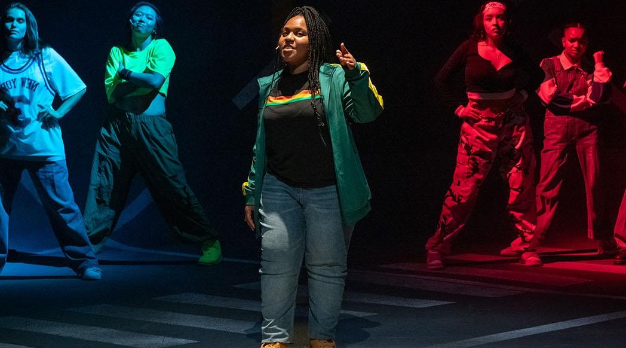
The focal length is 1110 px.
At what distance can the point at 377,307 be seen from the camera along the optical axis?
25.4ft

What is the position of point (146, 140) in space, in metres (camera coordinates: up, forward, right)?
(0.30, 10.13, -1.52)

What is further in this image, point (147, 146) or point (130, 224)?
point (130, 224)

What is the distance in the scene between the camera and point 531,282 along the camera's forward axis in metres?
8.75

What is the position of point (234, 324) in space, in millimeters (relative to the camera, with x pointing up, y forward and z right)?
(-958, 7079, -499)

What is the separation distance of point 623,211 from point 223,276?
11.8 feet

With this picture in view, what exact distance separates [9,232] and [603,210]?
6.21 m

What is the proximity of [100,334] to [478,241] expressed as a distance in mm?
5870

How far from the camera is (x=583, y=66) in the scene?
1037 cm

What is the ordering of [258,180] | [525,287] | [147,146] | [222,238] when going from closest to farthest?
1. [258,180]
2. [525,287]
3. [147,146]
4. [222,238]

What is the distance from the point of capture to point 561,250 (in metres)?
10.9

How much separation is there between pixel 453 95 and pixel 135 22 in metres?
2.88

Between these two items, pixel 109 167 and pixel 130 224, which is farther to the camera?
pixel 130 224

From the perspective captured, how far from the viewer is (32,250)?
11806 mm

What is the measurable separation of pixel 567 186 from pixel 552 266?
3.99 m

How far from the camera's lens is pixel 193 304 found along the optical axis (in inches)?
312

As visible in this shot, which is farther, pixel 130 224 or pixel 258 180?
pixel 130 224

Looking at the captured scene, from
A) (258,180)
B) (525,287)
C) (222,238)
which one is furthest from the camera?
(222,238)

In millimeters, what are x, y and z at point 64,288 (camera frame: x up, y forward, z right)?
(-909, 8849, -1978)

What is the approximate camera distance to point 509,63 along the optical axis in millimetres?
9395

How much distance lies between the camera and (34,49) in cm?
926

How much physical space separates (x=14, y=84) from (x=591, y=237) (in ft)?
17.4

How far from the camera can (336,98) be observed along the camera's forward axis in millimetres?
5787
